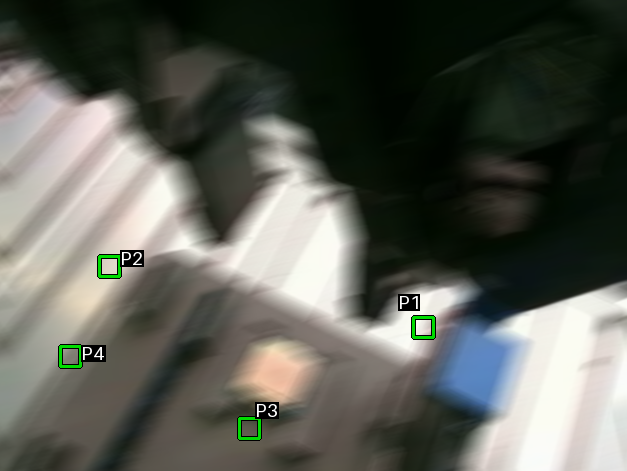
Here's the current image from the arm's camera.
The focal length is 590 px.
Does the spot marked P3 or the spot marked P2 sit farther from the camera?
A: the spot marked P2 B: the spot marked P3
A
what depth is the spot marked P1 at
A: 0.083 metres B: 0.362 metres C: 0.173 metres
B
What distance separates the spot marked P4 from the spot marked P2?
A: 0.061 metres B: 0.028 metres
A
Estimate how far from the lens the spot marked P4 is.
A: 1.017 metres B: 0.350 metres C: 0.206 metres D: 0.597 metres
B
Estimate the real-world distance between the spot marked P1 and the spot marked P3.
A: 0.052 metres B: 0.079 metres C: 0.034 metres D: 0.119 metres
D
